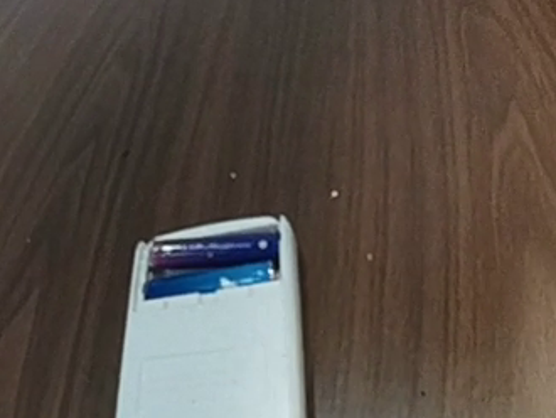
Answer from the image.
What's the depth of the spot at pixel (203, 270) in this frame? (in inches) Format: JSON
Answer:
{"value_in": 6.9}
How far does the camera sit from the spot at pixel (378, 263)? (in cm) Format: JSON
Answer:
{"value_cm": 18.1}
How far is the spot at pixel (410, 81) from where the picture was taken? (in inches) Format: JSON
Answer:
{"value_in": 9.2}
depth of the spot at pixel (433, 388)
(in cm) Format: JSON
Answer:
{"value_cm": 15.1}
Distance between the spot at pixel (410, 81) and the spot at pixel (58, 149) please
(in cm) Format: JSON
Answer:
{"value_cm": 16.8}
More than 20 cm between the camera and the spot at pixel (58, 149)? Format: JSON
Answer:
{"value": true}
